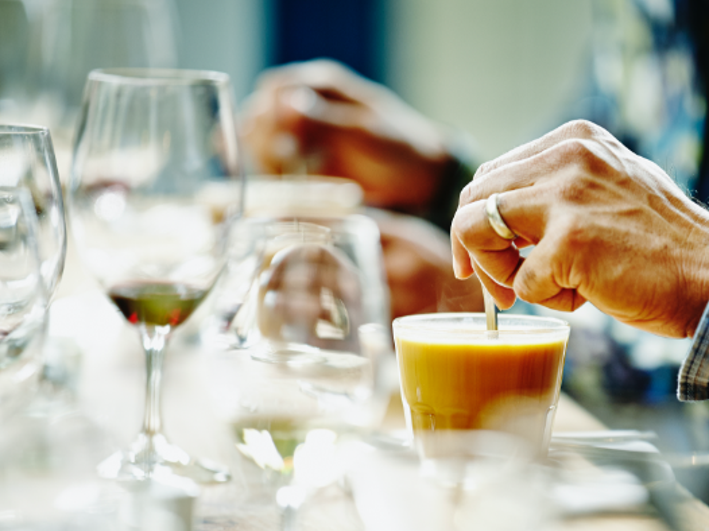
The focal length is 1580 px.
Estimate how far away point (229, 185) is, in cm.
79.6
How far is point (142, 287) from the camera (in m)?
0.767
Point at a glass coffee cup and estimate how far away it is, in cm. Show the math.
Position in the image: (481, 373)
Endpoints: (399, 367), (560, 379)
Span in the image = sqrt((560 - 399)^2 + (379 - 367)^2) = 161 px
Real span: about 7.7 cm
Depth = focal length * real span / span in the image = 1580 * 7.7 / 161 = 75.6 cm
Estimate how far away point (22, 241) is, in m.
0.679
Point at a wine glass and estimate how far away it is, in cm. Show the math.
Position in the image: (154, 219)
Endpoints: (154, 73), (158, 473)
Span in the image = sqrt((158 - 154)^2 + (473 - 73)^2) = 400 px
Real span: about 19.7 cm
Depth = focal length * real span / span in the image = 1580 * 19.7 / 400 = 77.8 cm
